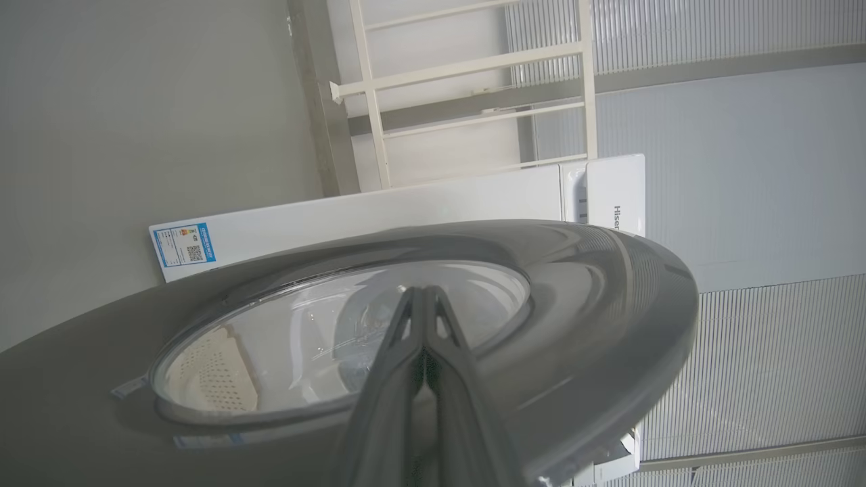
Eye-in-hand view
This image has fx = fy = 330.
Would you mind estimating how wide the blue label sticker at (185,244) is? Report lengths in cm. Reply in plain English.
The breadth of the blue label sticker at (185,244) is about 6.6 cm.
